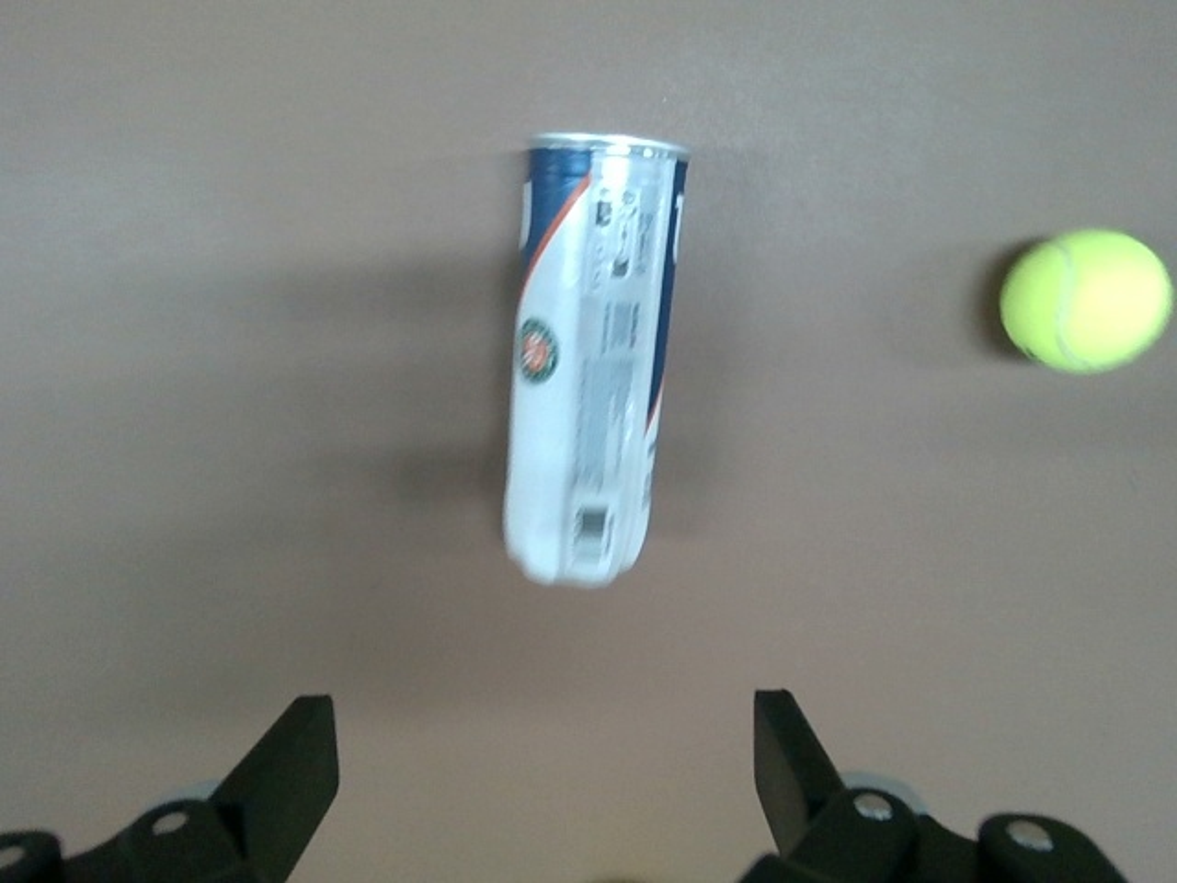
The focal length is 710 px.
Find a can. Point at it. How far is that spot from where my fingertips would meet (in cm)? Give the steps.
Where the fingertips would meet: at (546, 703), depth ≈ 16.4 cm
Can: at (602, 194), depth ≈ 30.8 cm
Forward = object depth − fingertip depth = 30.8 − 16.4 = 14.4 cm
Right of the fingertips ≈ 1.5 cm
Down from the fingertips ≈ -16.8 cm
Straight-line distance = √(forward² + right² + down²) = √(14.4² + 1.5² + (-16.8)²) = 22.2 cm
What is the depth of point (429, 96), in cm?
35.4
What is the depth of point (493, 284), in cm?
38.2
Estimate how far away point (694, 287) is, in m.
0.38
